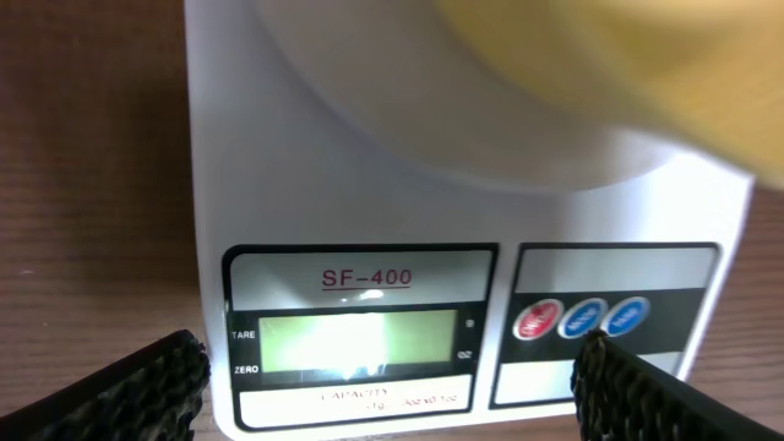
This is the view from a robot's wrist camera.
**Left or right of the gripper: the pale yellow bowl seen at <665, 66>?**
right

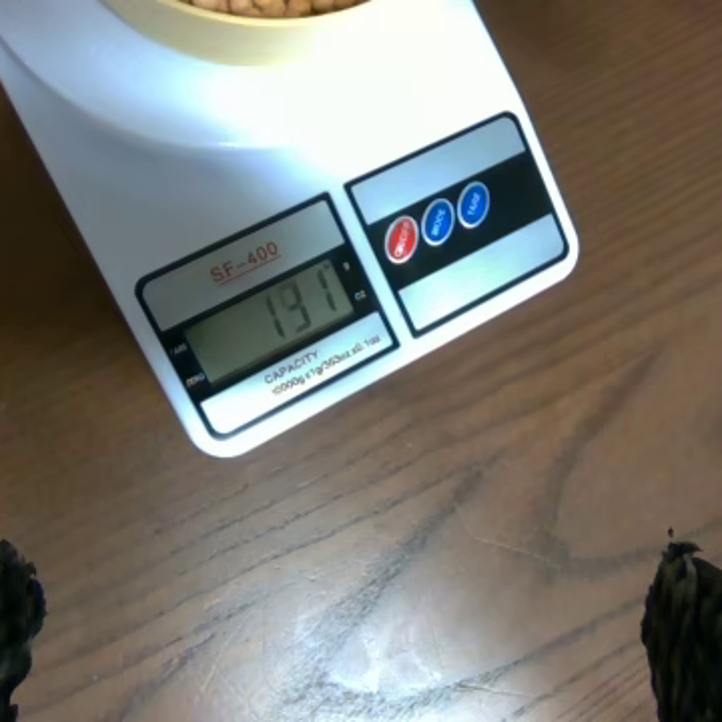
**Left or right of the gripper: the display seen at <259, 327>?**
left

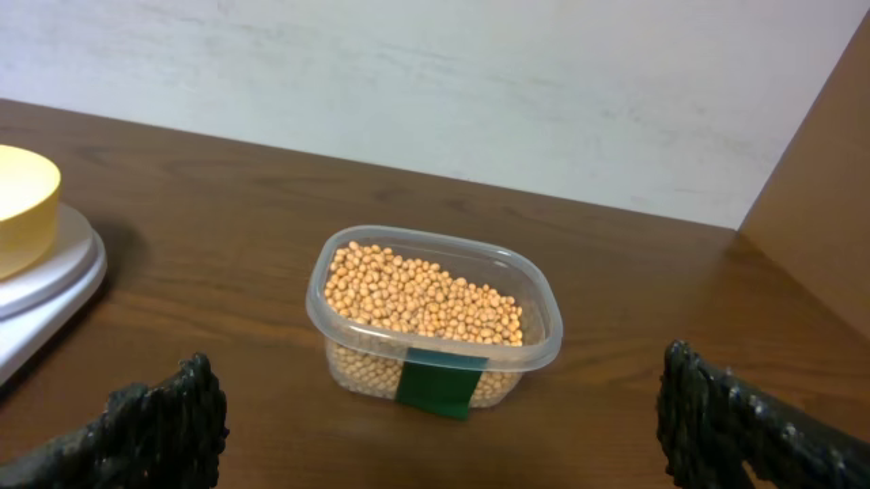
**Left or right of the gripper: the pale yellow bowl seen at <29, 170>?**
left

